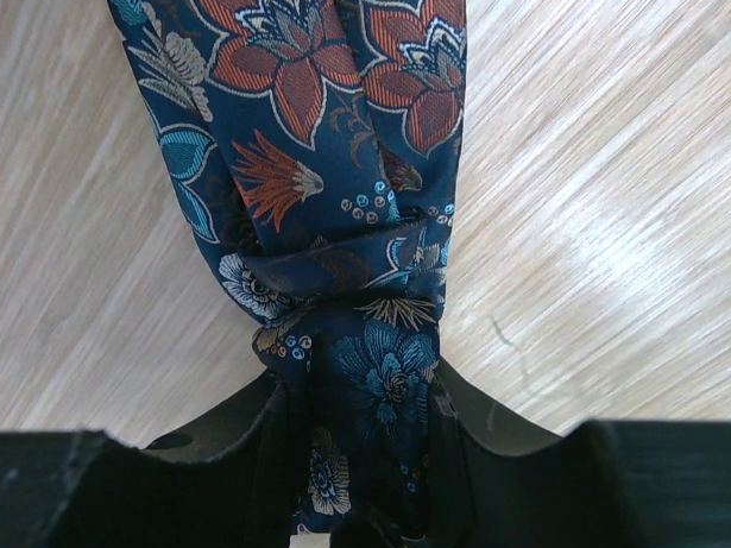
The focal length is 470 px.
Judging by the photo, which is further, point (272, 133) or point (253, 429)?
point (272, 133)

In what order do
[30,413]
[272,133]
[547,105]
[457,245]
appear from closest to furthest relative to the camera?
1. [272,133]
2. [547,105]
3. [457,245]
4. [30,413]

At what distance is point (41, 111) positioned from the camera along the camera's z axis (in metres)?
0.10

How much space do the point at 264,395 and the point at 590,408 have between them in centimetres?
16.0

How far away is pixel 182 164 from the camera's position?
9.8cm

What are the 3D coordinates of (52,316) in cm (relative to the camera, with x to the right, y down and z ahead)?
(-8.9, 1.2, 13.2)

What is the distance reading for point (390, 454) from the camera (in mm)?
111

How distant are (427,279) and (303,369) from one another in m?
0.04

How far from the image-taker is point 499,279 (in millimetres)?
144

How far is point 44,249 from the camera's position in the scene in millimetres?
119

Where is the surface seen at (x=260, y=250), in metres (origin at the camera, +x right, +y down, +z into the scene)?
(-0.024, -0.006, 0.109)

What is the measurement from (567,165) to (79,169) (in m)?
0.12

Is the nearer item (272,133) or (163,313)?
(272,133)

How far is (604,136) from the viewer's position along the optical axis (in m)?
0.12

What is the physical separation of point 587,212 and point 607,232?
1.2 cm

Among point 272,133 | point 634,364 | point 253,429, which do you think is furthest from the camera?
point 634,364

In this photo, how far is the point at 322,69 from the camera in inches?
3.46

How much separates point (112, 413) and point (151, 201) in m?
0.09

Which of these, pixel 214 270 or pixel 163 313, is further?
pixel 163 313

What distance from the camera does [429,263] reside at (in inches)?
4.43

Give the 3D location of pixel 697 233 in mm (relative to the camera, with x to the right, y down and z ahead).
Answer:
(103, -13, 143)

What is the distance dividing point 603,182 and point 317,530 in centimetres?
12.2

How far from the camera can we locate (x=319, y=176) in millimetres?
96
